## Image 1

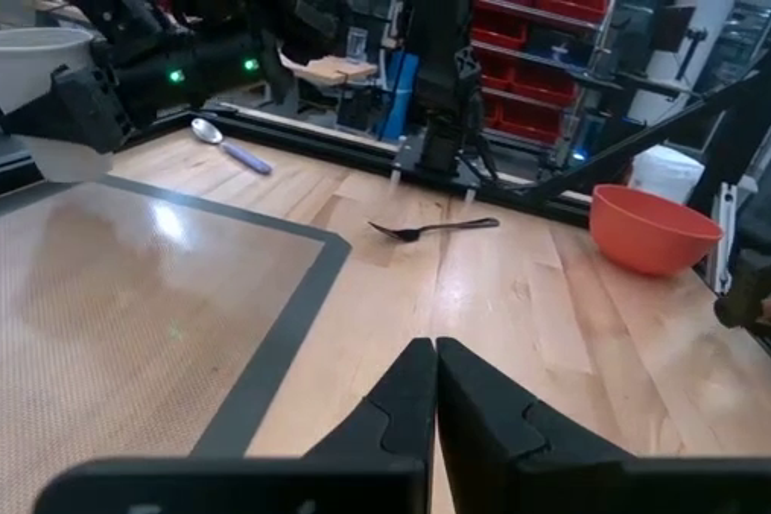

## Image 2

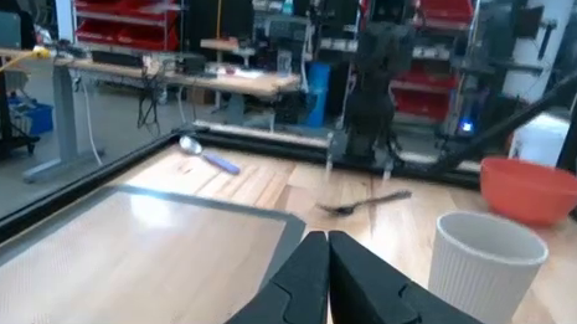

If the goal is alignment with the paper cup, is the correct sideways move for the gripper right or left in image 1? left
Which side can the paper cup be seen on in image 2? right
